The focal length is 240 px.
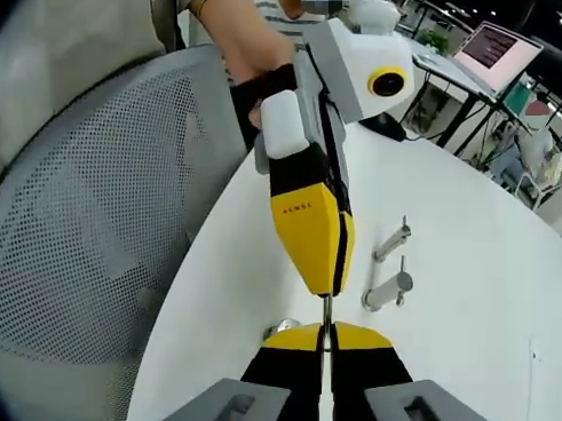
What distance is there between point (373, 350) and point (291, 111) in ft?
0.348

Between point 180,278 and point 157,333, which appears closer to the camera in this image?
point 157,333

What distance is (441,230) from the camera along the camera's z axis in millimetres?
320

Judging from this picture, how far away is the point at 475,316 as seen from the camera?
23.5 cm

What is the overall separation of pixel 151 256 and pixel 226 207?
103 mm

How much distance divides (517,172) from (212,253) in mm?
2209

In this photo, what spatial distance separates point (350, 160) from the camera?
1.213 ft

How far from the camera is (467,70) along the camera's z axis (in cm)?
48.6

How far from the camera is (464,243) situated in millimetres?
313

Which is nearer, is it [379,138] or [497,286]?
[497,286]

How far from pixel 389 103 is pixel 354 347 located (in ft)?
0.523

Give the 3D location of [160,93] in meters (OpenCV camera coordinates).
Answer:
(-0.123, -0.114, 0.198)

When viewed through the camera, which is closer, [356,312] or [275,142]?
[275,142]

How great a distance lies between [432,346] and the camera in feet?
0.679

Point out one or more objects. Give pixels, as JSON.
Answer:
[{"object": "cotter pin", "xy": [326, 311]}]

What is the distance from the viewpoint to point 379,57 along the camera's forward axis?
0.386ft

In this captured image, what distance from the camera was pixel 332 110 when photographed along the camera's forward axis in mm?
164

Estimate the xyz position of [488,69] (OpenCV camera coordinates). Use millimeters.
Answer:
(563, -423, 405)
